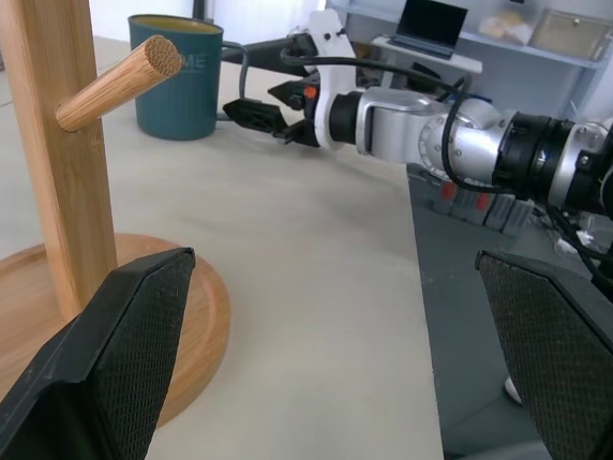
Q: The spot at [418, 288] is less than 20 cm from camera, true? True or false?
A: false
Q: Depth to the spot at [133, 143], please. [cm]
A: 40.3
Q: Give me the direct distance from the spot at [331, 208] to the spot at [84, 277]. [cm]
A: 21.8
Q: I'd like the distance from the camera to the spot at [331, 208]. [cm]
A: 35.6
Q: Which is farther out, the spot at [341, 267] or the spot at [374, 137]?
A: spot at [374, 137]
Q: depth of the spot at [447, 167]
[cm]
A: 34.0
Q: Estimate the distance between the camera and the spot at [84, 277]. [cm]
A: 17.4
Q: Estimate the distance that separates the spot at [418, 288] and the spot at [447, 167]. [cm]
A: 11.0
